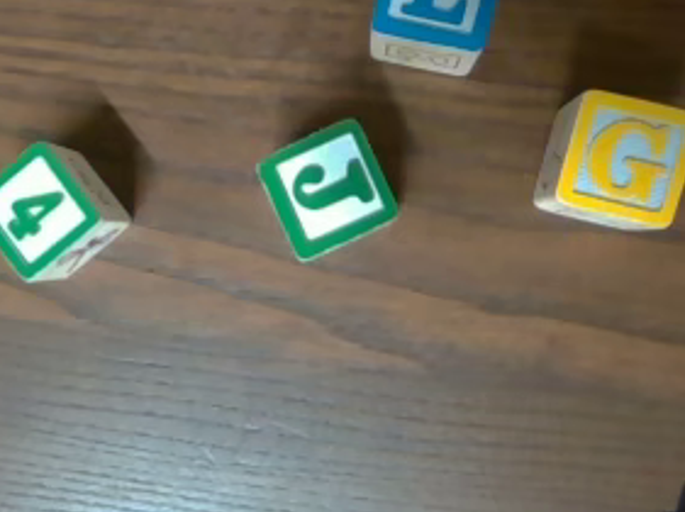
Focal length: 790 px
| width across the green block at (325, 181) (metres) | 0.030 |
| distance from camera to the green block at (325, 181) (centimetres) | 21.6 |
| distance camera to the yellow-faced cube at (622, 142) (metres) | 0.204 |
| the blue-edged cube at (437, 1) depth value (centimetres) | 21.1 |
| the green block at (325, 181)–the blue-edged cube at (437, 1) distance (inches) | 2.2 |
